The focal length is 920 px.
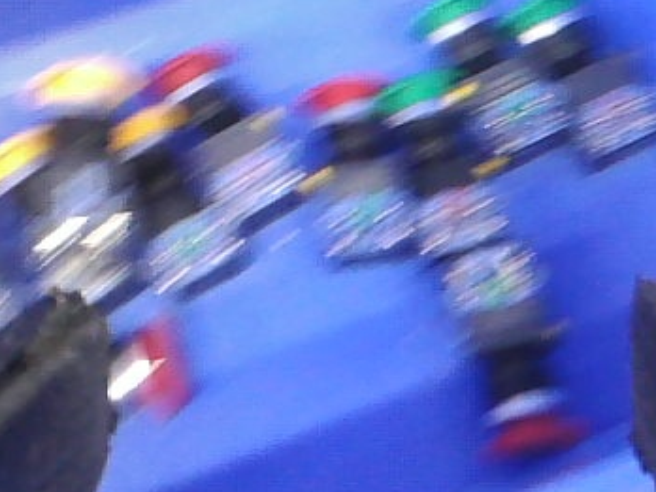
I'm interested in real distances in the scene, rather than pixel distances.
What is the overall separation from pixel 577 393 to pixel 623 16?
0.158 meters

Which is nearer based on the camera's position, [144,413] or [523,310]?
[523,310]

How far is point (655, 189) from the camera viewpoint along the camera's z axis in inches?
15.56

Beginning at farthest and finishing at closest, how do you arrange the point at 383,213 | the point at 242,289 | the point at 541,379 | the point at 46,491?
the point at 242,289
the point at 383,213
the point at 541,379
the point at 46,491

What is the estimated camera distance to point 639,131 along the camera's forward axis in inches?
14.69

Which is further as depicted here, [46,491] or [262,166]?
[262,166]

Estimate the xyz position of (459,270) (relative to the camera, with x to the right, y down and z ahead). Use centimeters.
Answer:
(5.1, 0.9, 36.2)

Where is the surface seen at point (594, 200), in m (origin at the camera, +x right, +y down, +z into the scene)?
(0.115, -0.019, 0.395)

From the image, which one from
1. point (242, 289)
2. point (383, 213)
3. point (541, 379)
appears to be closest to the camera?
point (541, 379)

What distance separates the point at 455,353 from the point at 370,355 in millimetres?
34

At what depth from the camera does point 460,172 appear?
1.213 ft

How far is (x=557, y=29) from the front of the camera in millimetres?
385

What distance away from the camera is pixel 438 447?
1.210ft

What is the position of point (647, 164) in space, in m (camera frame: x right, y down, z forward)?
(0.139, -0.035, 0.398)

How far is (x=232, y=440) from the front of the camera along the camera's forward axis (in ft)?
1.226

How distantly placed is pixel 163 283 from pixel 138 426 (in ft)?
0.187

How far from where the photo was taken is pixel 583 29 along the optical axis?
38.5 centimetres

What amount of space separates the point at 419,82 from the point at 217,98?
85 mm

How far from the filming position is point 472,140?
1.245ft

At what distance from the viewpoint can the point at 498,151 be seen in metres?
0.380

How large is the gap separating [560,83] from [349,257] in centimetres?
11.4

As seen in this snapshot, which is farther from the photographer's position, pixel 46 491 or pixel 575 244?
pixel 575 244

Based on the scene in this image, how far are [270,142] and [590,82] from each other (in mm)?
136
